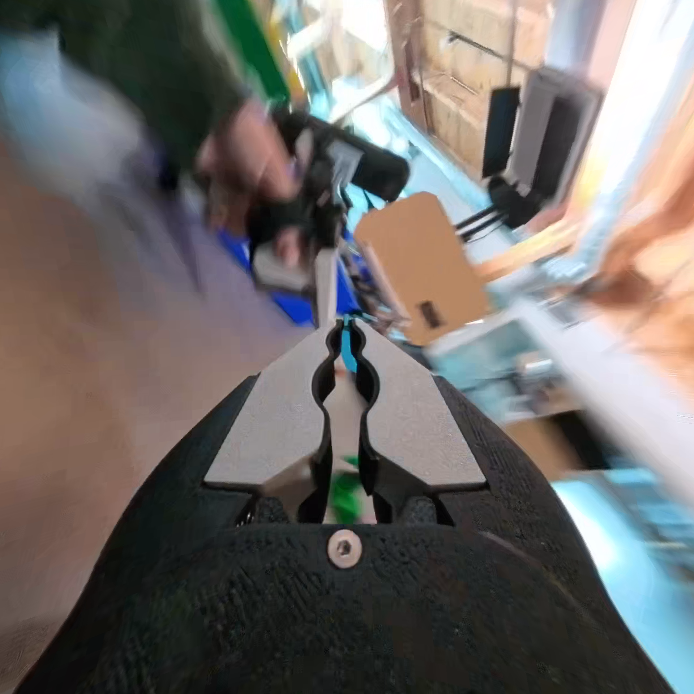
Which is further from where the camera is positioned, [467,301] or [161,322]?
[467,301]

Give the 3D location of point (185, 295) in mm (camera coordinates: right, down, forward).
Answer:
(-135, -43, 243)

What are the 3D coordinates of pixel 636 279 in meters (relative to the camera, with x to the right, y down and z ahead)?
(3.267, -0.757, 3.288)

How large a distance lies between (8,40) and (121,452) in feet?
0.927

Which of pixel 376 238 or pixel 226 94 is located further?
pixel 376 238

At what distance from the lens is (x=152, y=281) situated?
0.700ft

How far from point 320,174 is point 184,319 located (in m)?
0.149

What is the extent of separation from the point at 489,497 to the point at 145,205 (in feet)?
1.030

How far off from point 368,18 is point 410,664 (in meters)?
7.367

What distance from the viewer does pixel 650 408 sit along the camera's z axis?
3025 millimetres

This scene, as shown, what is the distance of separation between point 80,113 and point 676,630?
4.511 m

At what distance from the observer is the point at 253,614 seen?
43mm

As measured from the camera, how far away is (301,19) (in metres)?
4.792

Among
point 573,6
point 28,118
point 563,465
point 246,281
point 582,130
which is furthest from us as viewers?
point 573,6

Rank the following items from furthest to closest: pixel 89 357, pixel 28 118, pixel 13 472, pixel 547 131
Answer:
pixel 547 131
pixel 28 118
pixel 89 357
pixel 13 472

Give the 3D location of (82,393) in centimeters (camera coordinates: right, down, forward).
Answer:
(-12.4, 2.2, 13.7)

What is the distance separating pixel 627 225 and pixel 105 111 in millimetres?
3797

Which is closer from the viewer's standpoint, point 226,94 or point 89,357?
point 89,357

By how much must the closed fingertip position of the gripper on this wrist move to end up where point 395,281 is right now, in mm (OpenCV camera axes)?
(114, -139, 526)

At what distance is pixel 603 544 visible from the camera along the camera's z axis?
2844mm

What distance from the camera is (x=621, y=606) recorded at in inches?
102.45

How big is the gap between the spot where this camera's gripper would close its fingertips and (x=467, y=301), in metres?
0.615

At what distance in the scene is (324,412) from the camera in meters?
0.082

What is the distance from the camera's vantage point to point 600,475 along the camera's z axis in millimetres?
3178

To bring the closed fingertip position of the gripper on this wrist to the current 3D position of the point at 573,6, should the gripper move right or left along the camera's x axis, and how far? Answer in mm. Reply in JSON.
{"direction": "right", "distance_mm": 1284}

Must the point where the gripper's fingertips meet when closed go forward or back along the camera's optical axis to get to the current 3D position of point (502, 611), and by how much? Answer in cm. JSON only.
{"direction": "back", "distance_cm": 11.0}

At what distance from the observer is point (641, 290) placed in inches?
130.05
